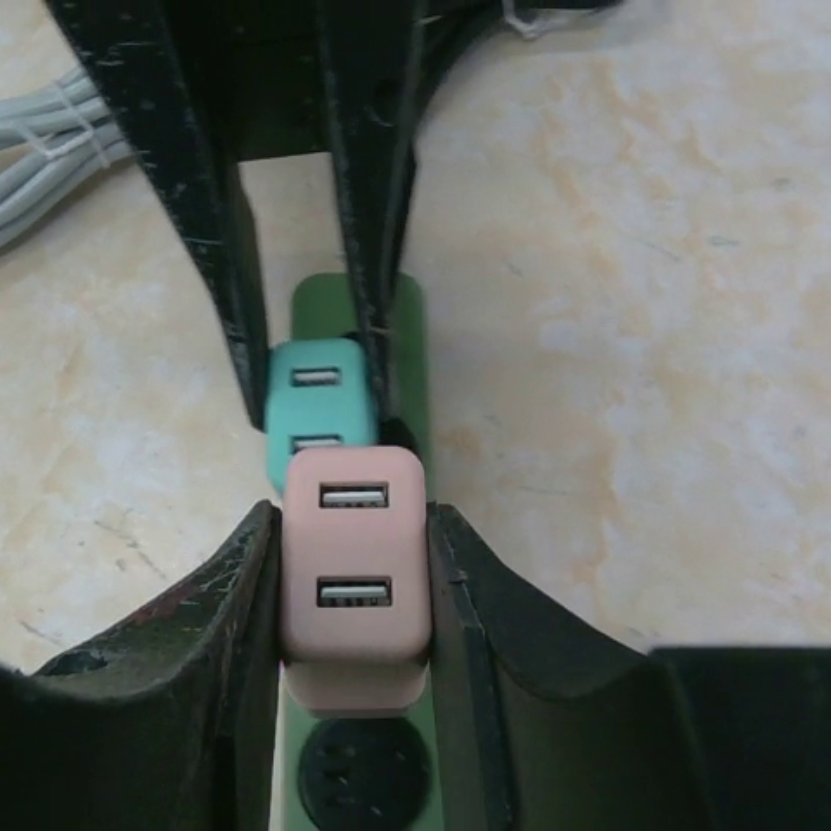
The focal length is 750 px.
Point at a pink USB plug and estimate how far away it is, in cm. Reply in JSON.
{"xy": [355, 570], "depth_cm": 12.4}
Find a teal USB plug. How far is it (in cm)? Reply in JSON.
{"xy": [321, 407], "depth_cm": 18.8}
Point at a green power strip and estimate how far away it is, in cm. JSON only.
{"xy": [321, 298], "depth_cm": 25.2}
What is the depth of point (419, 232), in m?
0.290
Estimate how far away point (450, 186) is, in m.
0.297
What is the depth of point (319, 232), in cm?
29.1
